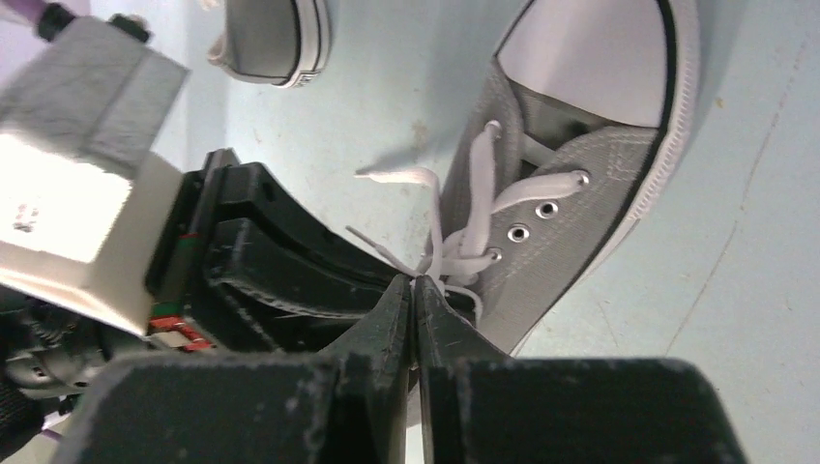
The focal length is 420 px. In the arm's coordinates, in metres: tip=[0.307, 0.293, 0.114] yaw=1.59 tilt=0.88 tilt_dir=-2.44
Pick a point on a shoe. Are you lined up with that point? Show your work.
Shoe: pixel (272, 47)
Where the gripper would land, going straight down: (475, 252)
Gap right in the image ≈ -0.149 m
Gap up in the image ≈ 0.104 m
Image right, in the arm's axes = (cos(yaw), sin(yaw)) = (cos(1.59), sin(1.59)) = (-0.019, 1.000)
Image up, in the arm's axes = (-sin(yaw), cos(yaw)) = (-1.000, -0.019)
Move = gap right × image right + gap up × image up = -0.149 × (-0.019, 1.000) + 0.104 × (-1.000, -0.019) = (-0.101, -0.151) m
Target = tip + move = (0.307, 0.293) + (-0.101, -0.151) = (0.206, 0.142) m
Distance to move = √((-0.101)² + (-0.151)²) = 0.182 m
Lined up (within 0.02 m)? 0.182 ≥ 0.02, so no
